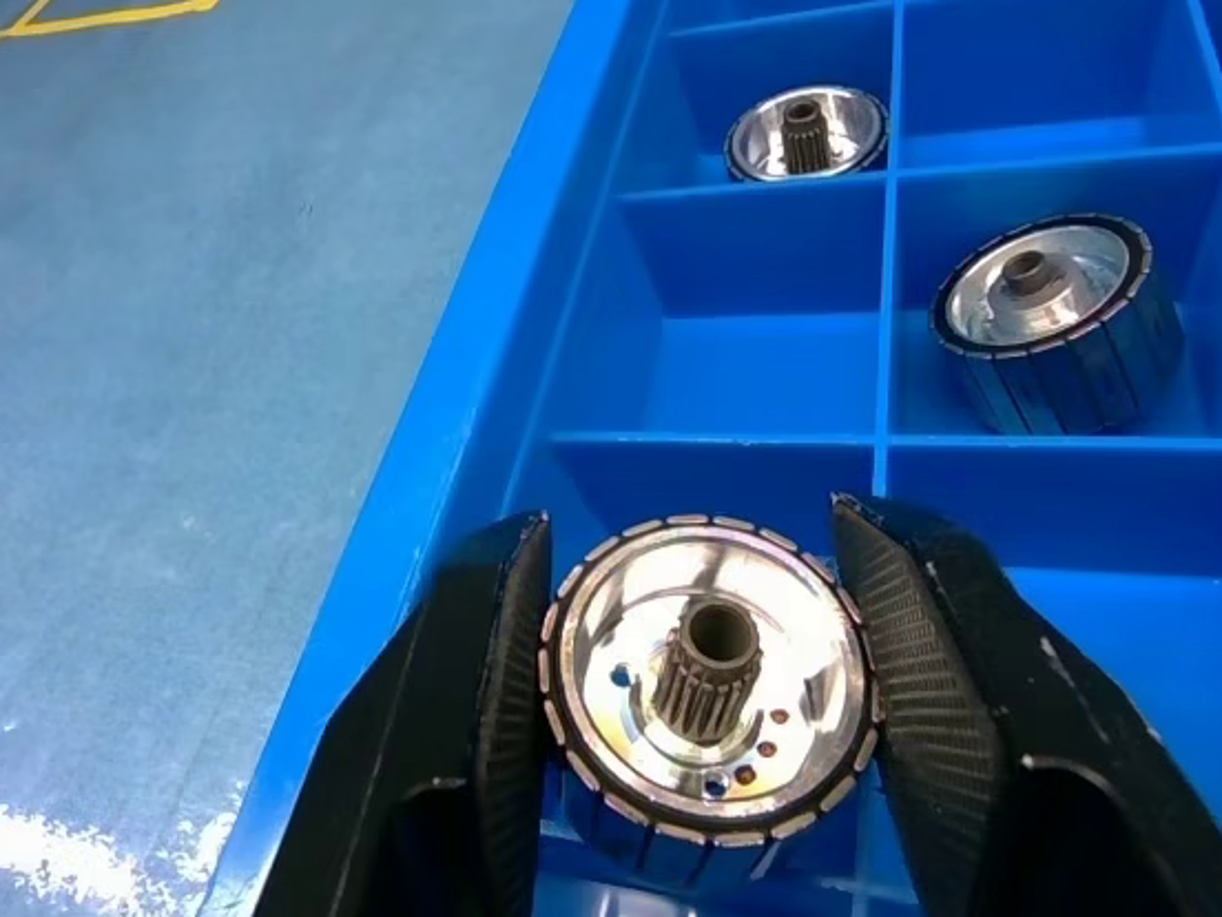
(1) I need the width of the metal roller seen at column 705, row 672. Give it in cm. Digits only.
Solution: 3.4
(2) Which one is closer up, the blue tray seen at column 669, row 339 or the metal roller seen at column 705, row 672?
Solution: metal roller
